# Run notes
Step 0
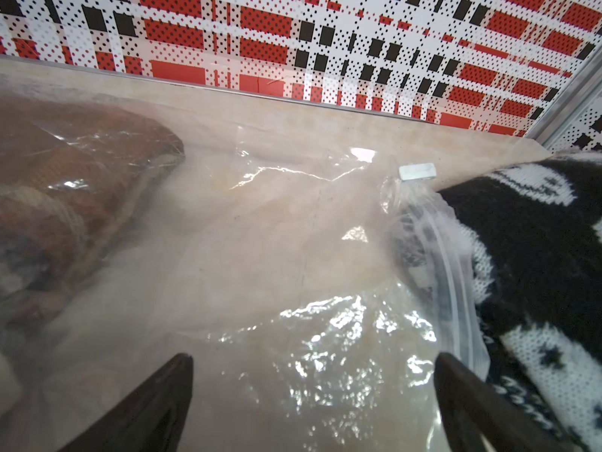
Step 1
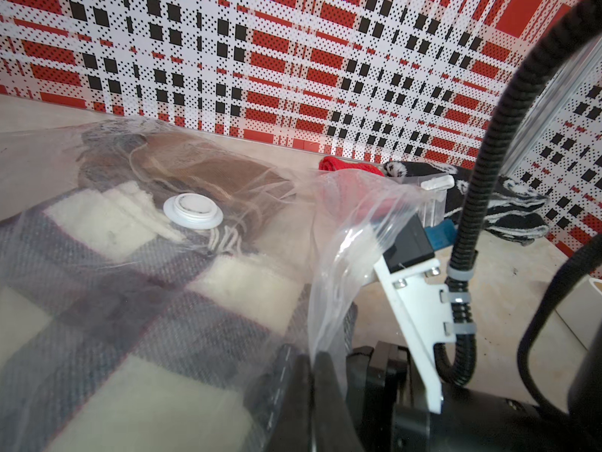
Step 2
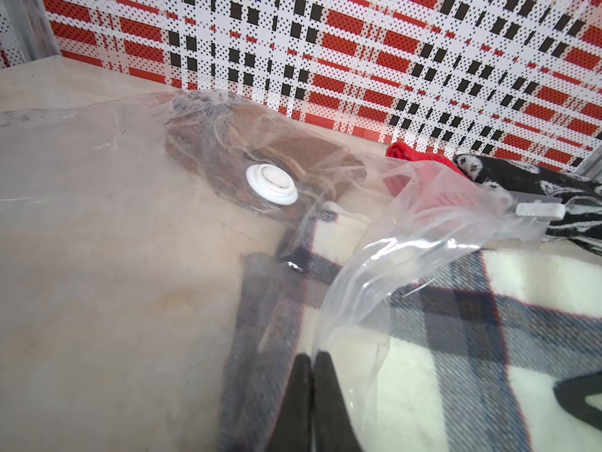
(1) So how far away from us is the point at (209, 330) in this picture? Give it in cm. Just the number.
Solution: 18.6
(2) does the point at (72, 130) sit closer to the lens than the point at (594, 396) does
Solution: nope
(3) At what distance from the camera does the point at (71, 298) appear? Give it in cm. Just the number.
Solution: 17.9
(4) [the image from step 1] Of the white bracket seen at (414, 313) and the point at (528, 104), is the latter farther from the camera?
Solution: nope
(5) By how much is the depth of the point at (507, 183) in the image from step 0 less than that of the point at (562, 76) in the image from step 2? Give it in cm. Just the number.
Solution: 31.5
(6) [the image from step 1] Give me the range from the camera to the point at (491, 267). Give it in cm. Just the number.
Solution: 41.1
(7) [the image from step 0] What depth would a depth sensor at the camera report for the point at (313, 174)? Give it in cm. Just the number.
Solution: 25.8
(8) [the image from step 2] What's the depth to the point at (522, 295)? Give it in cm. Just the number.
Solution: 17.1
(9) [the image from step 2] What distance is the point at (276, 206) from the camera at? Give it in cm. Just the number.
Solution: 27.9
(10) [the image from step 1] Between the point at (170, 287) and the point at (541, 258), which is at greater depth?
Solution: point at (541, 258)
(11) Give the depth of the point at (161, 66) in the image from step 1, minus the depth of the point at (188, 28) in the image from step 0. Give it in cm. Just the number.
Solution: 15.0
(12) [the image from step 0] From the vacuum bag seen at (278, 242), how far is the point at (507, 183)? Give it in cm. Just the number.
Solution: 19.0
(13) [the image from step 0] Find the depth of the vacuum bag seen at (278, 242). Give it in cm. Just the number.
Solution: 19.5
